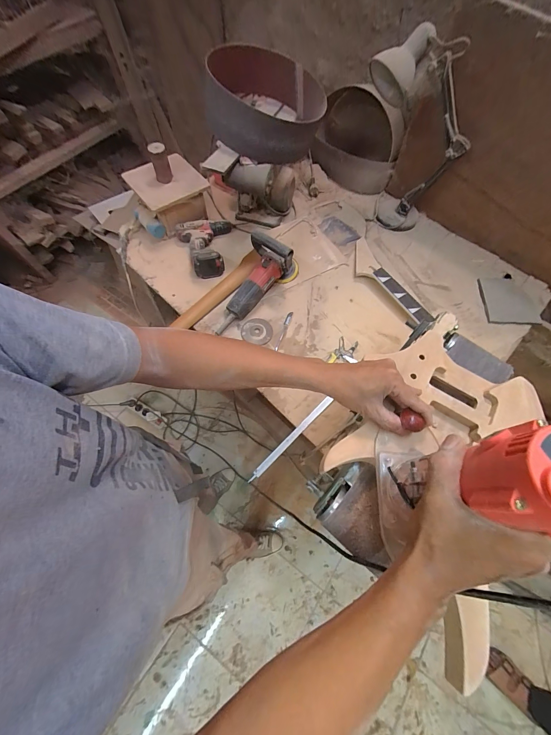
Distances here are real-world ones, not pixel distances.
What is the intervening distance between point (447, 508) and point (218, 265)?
0.812 meters

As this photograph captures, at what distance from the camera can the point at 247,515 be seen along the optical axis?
126.2cm

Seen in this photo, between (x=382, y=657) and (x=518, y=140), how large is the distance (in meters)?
1.033

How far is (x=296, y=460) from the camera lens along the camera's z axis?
1293 millimetres

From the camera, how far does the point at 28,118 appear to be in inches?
49.63

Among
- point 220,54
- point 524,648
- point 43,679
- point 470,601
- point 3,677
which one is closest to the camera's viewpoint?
point 3,677

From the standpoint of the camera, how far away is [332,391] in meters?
0.383

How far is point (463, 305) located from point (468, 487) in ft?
2.662

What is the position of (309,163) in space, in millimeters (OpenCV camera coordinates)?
(127, -759, 1077)

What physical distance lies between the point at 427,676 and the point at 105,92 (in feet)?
9.122

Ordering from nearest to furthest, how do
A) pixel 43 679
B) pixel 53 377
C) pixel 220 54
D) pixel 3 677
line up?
1. pixel 3 677
2. pixel 43 679
3. pixel 53 377
4. pixel 220 54

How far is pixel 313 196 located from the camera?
1061 mm

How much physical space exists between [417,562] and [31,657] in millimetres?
280

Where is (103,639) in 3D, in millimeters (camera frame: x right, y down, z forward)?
(-144, 227, 242)

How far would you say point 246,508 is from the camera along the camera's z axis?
126.9 centimetres

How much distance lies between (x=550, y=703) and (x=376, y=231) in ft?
5.278

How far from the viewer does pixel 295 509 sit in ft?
4.109

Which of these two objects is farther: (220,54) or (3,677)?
(220,54)

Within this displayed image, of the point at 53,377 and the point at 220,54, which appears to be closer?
the point at 53,377

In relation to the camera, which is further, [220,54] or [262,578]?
[262,578]

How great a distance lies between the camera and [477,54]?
0.638m

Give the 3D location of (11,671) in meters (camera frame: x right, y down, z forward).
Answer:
(-0.151, 0.173, 0.165)

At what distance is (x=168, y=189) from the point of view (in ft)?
2.777
